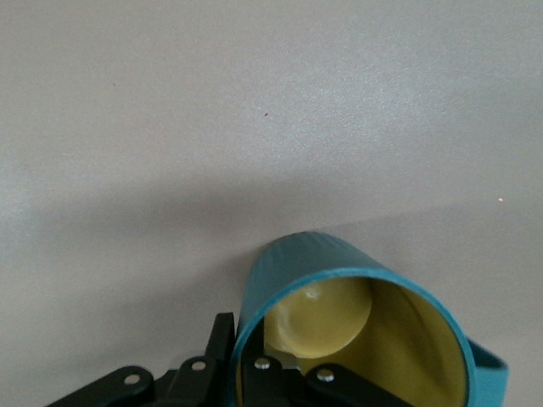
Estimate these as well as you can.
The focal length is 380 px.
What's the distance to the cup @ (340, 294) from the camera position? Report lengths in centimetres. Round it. The depth is 21 centimetres.
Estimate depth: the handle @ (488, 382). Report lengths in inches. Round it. That's 6 inches.
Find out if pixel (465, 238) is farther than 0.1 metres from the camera Yes
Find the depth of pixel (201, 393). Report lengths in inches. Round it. It's roughly 4 inches from the lens.
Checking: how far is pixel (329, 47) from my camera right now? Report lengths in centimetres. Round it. I'd estimate 20 centimetres.
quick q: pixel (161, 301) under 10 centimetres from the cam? No
